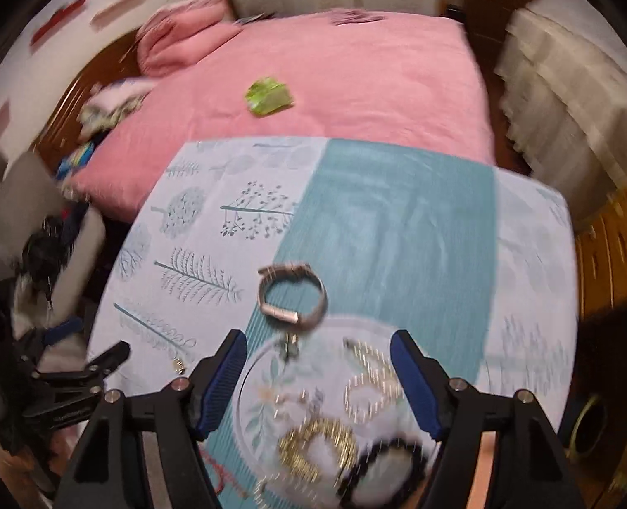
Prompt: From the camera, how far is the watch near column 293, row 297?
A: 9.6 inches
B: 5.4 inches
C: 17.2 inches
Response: A

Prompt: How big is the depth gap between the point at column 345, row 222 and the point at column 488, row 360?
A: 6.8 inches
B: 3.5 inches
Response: B

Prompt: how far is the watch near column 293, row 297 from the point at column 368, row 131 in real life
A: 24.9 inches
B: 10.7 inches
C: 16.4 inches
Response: C

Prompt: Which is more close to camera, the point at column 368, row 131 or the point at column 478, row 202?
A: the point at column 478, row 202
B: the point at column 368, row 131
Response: A

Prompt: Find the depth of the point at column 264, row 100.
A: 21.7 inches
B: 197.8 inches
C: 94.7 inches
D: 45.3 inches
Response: A

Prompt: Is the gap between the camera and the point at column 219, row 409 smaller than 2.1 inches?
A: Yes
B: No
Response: B

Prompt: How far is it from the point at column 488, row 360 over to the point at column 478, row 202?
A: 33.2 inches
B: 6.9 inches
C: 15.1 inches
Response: B

